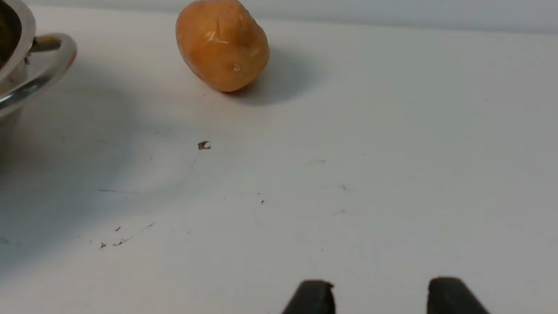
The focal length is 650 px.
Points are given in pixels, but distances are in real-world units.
Query: How far is point column 311, row 5 from point column 130, row 303?
Result: 35.3 cm
Query: Does the gap between the lens and point column 22, row 288 exceed 60 cm? Answer yes or no.
Result: no
Query: For this image, determine the depth of point column 58, row 74.
Result: 36.1 cm
Query: Tell me the distance between the camera and point column 130, row 303.
Result: 32.9 cm
